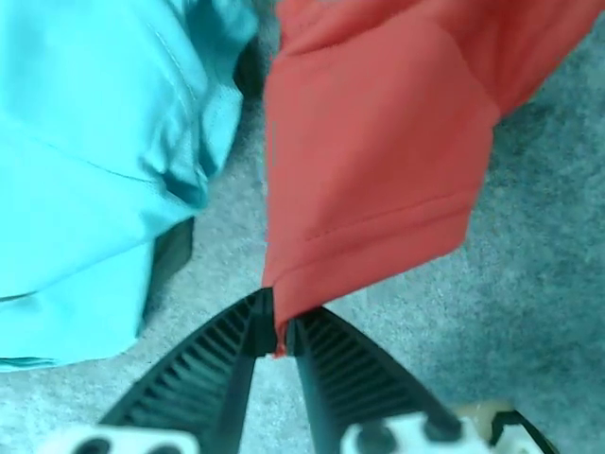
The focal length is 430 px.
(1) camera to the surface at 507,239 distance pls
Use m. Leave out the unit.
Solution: 0.22
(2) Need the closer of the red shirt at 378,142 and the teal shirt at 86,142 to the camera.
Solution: red shirt
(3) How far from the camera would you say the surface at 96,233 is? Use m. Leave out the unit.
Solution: 0.19
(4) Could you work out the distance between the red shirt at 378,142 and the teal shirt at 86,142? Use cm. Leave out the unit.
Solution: 11
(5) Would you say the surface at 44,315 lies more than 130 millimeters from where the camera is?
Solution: Yep
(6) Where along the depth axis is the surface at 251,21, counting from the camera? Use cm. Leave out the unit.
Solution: 20
